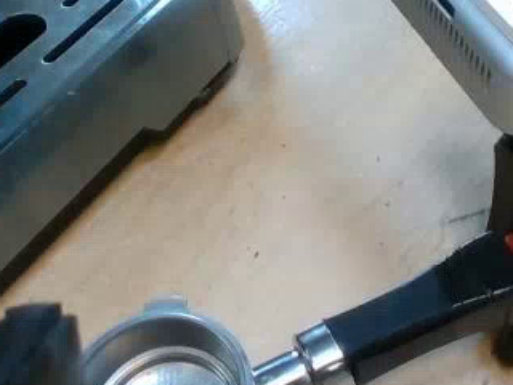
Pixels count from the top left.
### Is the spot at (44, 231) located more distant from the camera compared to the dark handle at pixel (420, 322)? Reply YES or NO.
YES

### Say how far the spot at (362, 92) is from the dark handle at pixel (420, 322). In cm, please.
17.2

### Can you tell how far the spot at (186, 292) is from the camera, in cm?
38.2

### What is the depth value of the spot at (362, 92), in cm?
46.3

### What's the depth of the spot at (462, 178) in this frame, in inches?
16.7

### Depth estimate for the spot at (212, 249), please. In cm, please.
39.7

